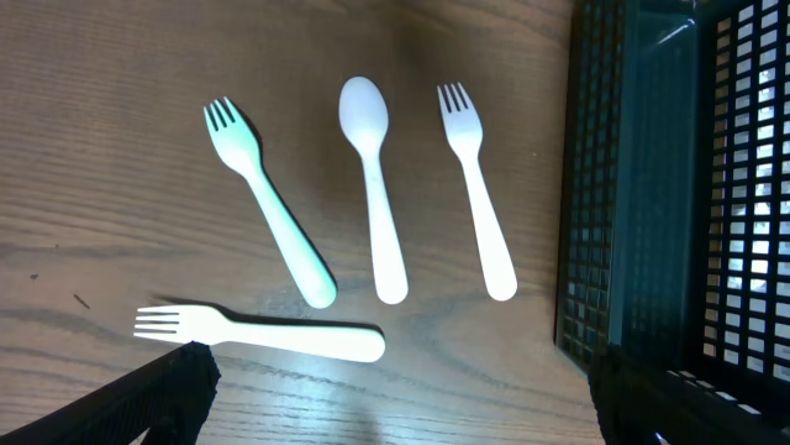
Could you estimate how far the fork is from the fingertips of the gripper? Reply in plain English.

Close to 7.7 in.

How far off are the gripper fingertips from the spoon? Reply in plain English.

7.7 in away.

